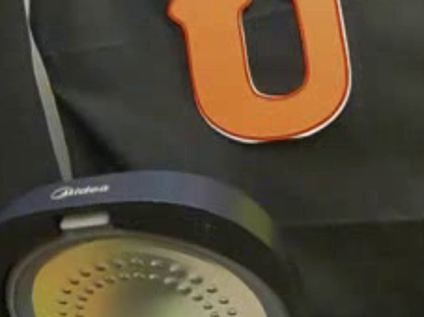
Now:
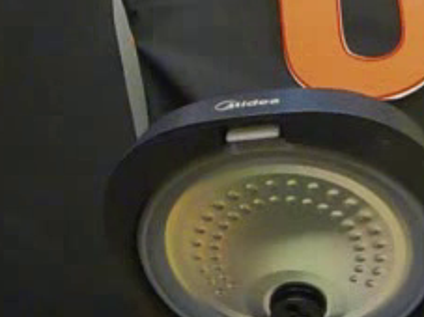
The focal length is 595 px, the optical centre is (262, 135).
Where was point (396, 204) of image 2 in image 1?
[236, 277]
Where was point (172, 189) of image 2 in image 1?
[27, 267]
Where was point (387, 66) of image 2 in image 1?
[294, 104]
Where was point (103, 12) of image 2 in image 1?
[20, 60]
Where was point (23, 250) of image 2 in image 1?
out of view
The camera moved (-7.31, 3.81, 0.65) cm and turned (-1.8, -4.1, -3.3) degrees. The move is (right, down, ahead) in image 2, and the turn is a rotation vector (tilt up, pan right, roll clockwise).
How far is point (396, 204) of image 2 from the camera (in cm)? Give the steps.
Same point in image 1: (236, 277)
Lens distortion: too large to triangulate
Depth by eye ≈ 32.8 cm
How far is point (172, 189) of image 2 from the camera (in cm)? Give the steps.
Same point in image 1: (27, 267)
Lens distortion: too large to triangulate
Depth by eye ≈ 36.0 cm
